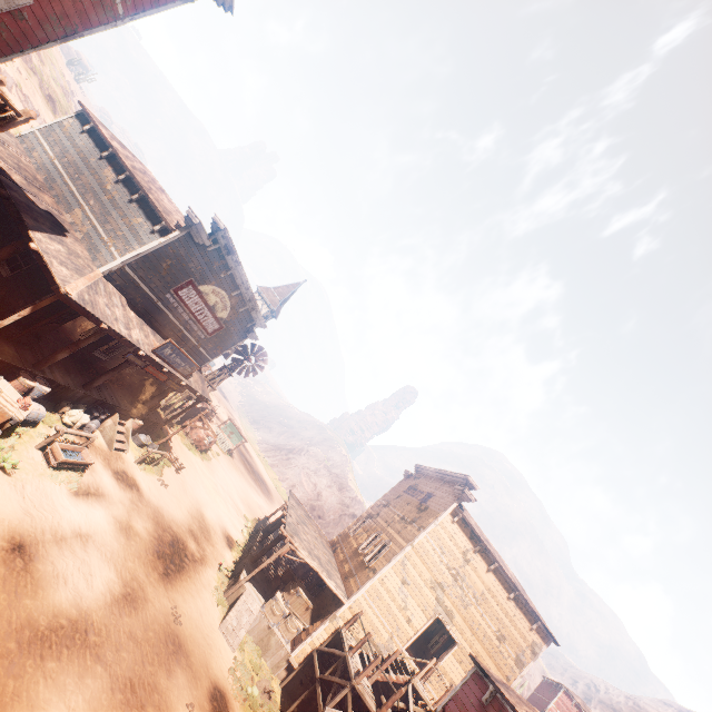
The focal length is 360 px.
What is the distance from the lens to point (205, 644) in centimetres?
1243

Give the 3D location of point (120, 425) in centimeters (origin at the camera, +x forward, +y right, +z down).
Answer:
(1625, -1074, 317)

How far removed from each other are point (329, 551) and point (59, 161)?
2455 cm

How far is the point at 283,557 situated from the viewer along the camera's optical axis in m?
25.8

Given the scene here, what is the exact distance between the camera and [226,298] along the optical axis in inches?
712

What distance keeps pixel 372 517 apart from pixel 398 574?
7637 mm

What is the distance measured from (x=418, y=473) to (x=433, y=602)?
10182mm

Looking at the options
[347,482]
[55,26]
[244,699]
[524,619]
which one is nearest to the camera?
[55,26]

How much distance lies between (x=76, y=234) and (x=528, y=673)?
8635 cm

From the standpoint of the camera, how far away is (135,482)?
50.2 feet

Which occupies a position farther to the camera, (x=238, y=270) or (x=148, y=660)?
(x=238, y=270)

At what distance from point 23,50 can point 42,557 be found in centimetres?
1246

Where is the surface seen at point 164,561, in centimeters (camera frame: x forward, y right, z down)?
(1345, -725, 775)

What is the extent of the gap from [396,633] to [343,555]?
20.1 ft

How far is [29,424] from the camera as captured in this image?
36.9ft

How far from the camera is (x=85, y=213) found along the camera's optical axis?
524 inches

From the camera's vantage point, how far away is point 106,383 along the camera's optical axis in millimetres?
16281

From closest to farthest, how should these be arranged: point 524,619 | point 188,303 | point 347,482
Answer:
1. point 188,303
2. point 524,619
3. point 347,482

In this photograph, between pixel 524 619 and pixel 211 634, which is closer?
pixel 211 634

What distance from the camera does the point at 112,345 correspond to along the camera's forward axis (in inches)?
618

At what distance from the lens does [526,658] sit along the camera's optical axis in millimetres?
17375

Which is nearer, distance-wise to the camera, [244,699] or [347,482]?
[244,699]

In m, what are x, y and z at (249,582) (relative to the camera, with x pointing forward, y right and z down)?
(16.92, -5.05, 10.76)
